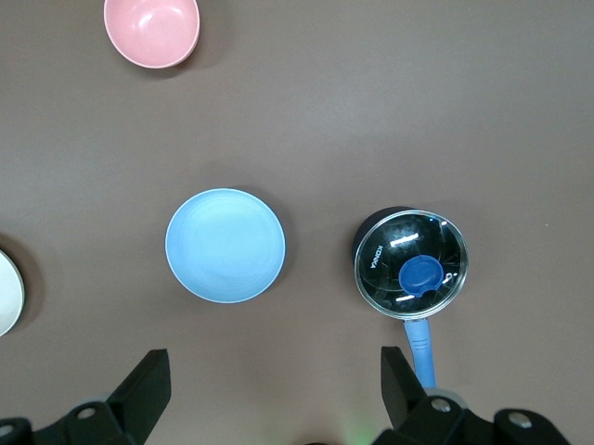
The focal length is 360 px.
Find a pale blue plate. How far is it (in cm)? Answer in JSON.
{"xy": [225, 245], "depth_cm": 63.1}
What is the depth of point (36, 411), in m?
0.699
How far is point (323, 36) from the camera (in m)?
0.567
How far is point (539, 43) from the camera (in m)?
0.563
